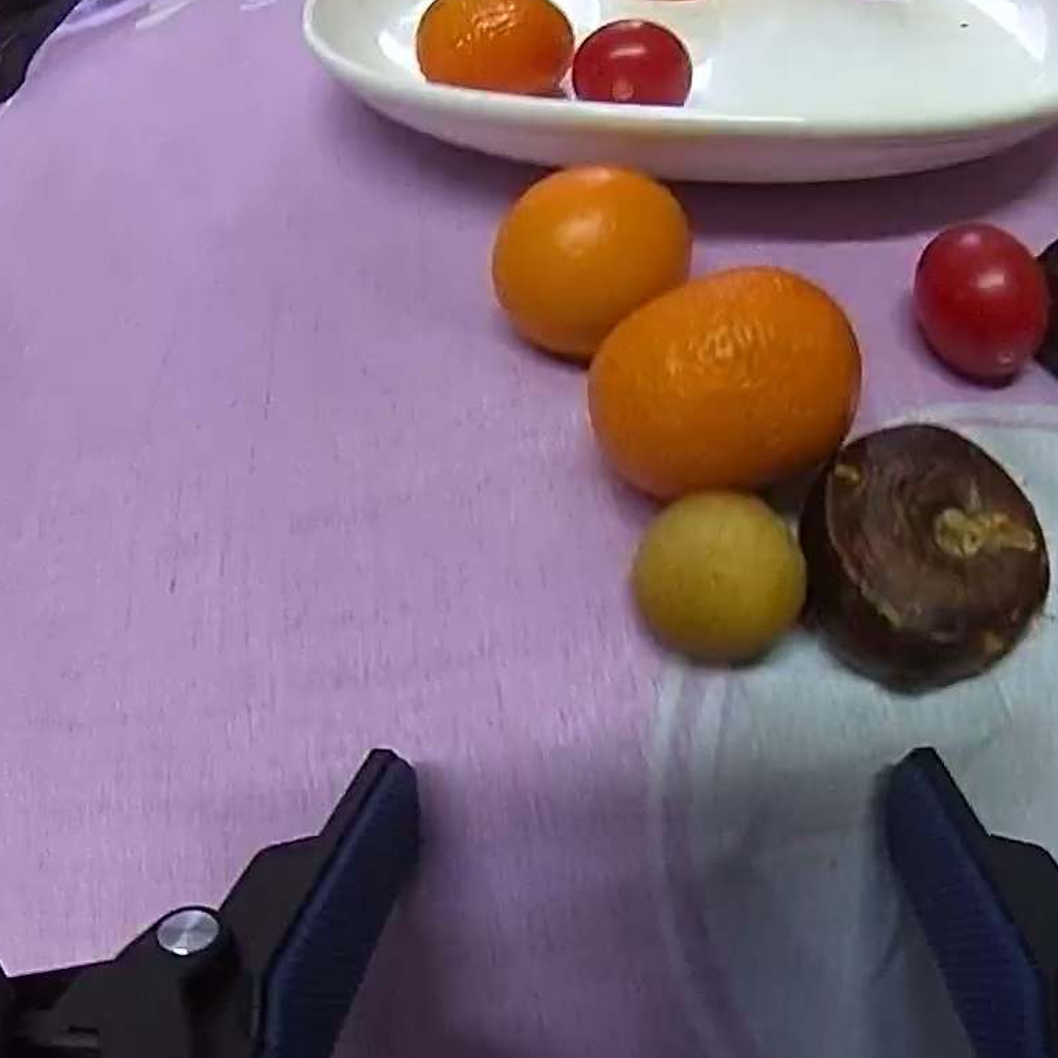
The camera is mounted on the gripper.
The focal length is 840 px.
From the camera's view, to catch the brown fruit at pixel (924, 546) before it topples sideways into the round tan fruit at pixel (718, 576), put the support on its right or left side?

left

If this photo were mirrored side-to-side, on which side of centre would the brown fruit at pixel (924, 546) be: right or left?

left

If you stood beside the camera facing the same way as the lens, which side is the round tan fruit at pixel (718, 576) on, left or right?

right

